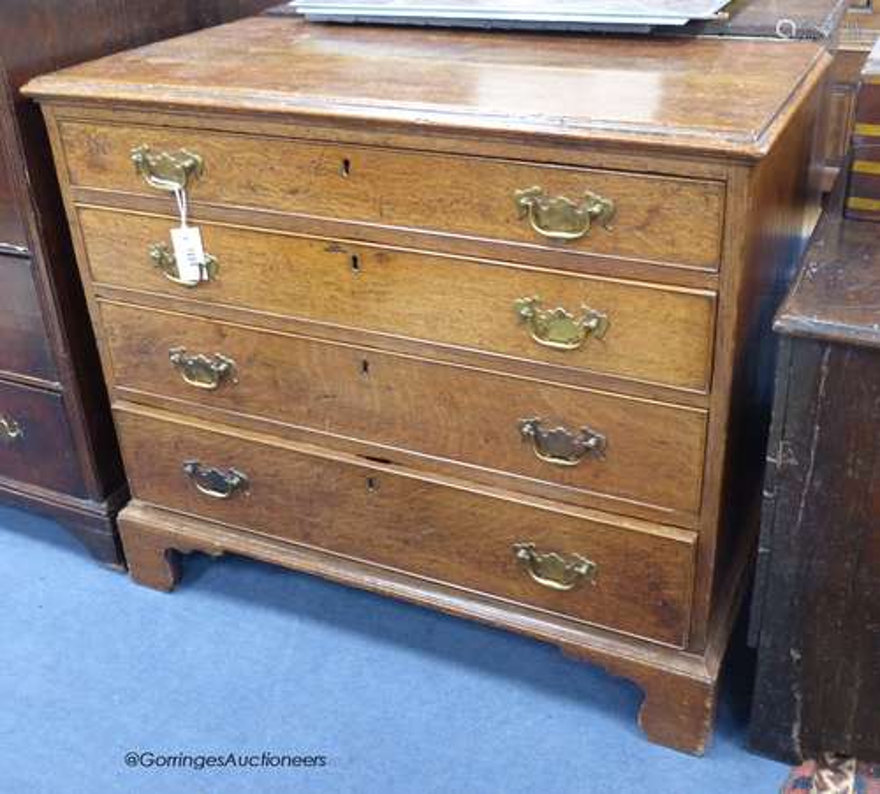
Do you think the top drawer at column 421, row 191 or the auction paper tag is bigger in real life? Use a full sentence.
Going by longest dimension, the larger of the top drawer at column 421, row 191 and the auction paper tag is the top drawer.

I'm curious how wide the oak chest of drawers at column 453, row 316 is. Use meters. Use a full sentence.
The real width of the oak chest of drawers at column 453, row 316 is roughly 0.95 metres.

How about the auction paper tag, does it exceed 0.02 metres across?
yes

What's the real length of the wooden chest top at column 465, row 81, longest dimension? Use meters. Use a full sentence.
The actual length of the wooden chest top at column 465, row 81 is close to 0.95 metres.

